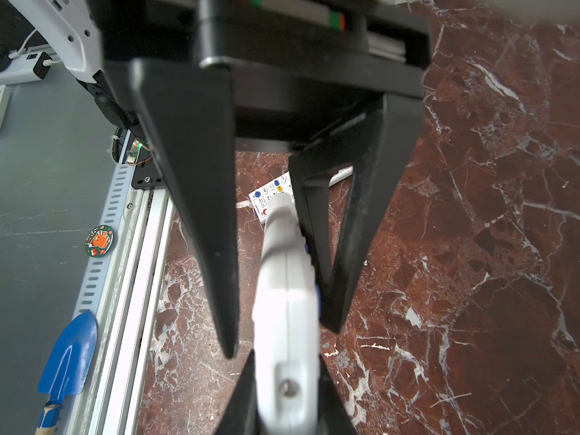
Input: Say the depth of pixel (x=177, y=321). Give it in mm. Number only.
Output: 333
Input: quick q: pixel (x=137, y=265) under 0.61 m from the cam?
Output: yes
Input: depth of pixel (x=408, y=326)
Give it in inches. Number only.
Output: 11.6
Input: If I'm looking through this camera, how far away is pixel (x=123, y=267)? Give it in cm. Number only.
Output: 36.9
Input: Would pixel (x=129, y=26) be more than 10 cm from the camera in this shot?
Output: no
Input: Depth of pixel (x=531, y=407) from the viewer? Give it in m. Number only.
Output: 0.256
